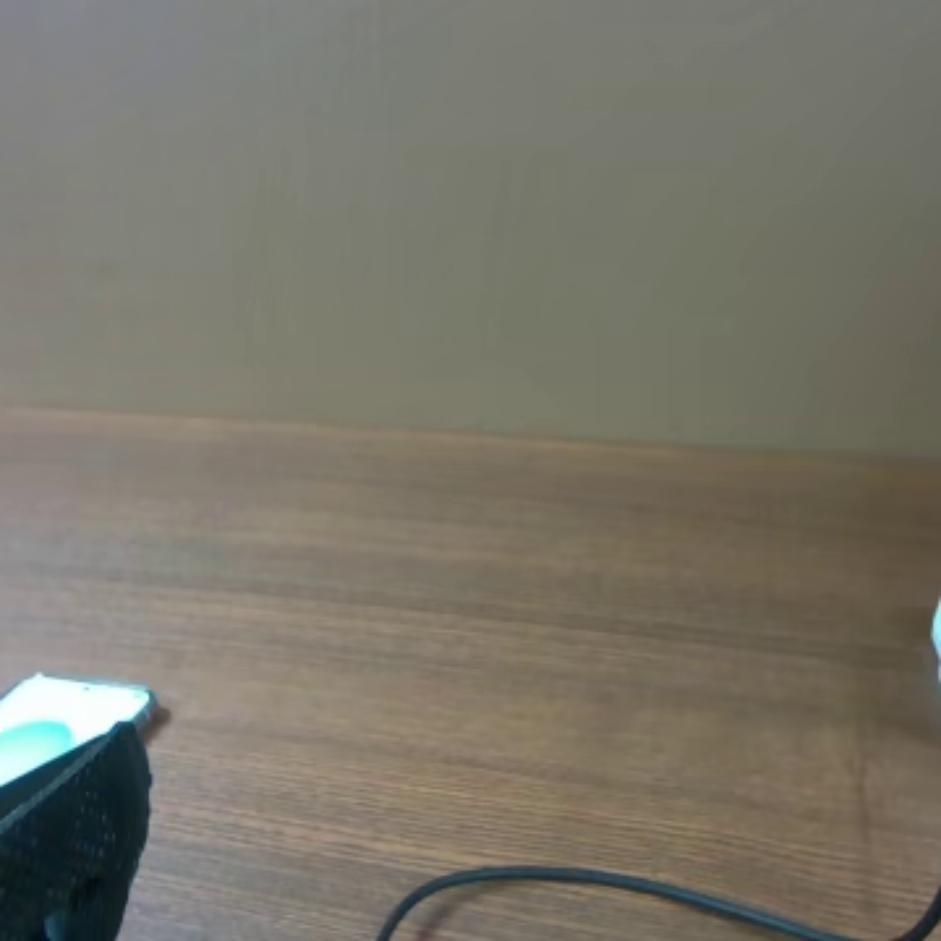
fingertip approach distance the phone near (53, 714) = 21.0 cm
L/R of the phone near (53, 714) w.r.t. gripper = left
